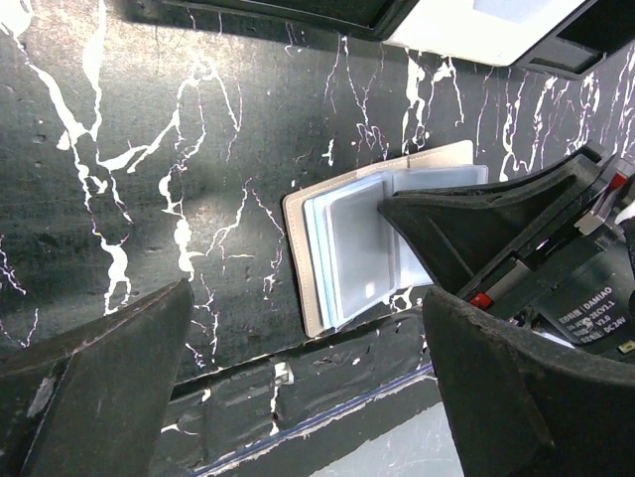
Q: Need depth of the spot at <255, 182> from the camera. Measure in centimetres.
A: Roughly 21.7 cm
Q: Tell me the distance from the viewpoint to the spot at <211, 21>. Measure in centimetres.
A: Roughly 18.0 cm
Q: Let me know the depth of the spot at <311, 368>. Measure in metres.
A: Roughly 0.290 m
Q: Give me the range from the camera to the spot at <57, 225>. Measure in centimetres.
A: Roughly 16.7 cm
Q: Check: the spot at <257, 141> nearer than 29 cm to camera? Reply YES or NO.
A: YES
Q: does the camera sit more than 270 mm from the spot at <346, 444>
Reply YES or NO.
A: YES
